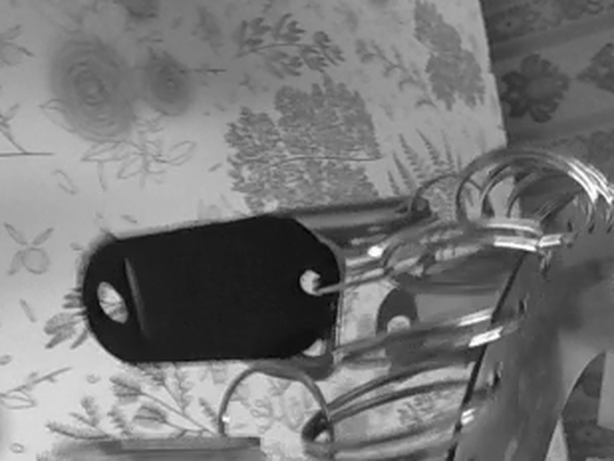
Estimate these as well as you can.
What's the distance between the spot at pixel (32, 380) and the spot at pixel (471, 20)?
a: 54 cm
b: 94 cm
a
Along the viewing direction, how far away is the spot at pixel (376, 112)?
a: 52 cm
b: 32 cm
a
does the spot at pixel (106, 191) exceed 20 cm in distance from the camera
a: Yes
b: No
a
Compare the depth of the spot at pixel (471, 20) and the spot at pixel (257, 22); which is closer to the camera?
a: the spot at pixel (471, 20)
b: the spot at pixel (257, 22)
b
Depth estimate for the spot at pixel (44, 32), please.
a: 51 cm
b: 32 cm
b
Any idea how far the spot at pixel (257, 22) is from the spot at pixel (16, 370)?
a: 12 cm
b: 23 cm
b
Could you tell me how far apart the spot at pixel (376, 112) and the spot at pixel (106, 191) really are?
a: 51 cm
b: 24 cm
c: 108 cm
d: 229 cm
b
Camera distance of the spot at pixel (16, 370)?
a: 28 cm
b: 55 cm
a
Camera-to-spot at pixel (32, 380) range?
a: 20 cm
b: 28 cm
b
